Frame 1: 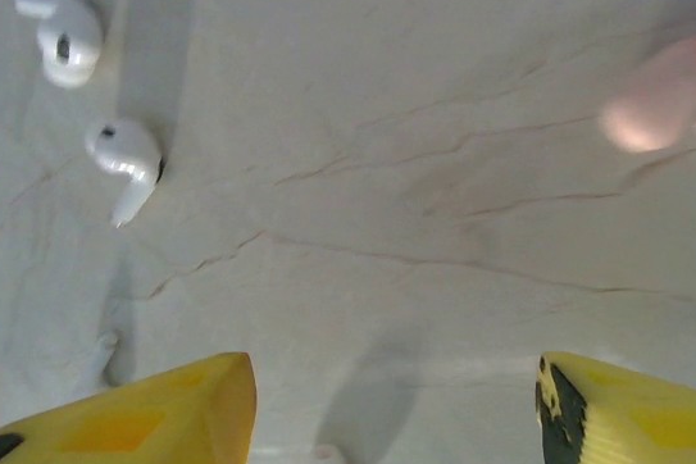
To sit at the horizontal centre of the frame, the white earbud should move right.
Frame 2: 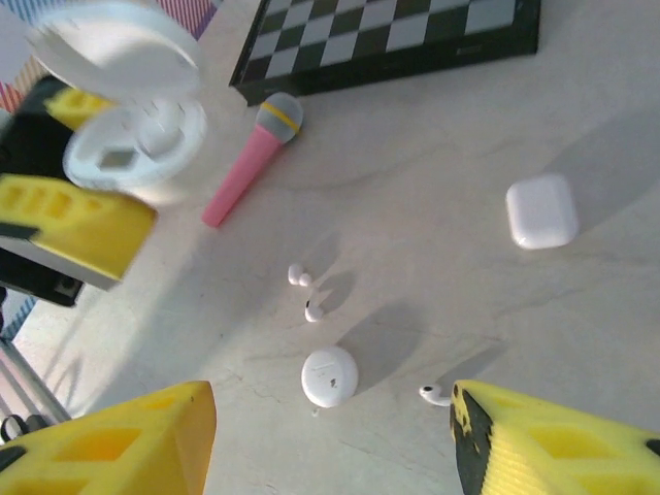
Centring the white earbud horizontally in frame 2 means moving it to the left.
